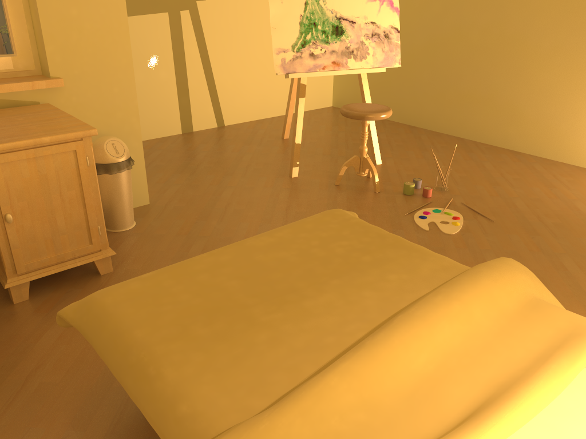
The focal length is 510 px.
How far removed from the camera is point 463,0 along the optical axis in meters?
4.43

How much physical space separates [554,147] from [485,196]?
3.90ft

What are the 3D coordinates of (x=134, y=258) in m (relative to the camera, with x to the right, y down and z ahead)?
(-0.82, 0.20, 2.63)

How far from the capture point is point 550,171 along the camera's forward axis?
395 centimetres

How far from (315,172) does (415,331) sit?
2.65m

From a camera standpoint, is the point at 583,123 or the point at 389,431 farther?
the point at 583,123

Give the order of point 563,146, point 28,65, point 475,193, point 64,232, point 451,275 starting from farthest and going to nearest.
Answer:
1. point 563,146
2. point 475,193
3. point 28,65
4. point 64,232
5. point 451,275

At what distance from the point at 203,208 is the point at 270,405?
2.19 m

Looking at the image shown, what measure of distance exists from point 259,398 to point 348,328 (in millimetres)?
351

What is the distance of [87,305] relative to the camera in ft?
5.04

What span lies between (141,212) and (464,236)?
1.95 metres

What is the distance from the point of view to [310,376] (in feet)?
4.06

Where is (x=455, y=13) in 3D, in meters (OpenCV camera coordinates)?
(1.45, -1.84, 4.52)

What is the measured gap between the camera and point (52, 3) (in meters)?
2.56

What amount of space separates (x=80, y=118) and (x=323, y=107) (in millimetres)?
3549

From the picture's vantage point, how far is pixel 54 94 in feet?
8.87

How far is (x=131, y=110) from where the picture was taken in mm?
3008

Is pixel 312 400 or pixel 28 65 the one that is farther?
pixel 28 65

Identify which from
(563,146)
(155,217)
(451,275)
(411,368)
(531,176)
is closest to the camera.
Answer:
(411,368)

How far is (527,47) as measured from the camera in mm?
4125

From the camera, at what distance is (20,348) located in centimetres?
197

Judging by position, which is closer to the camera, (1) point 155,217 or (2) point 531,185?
(1) point 155,217

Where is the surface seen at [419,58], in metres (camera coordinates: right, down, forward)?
(1.23, -1.57, 4.92)
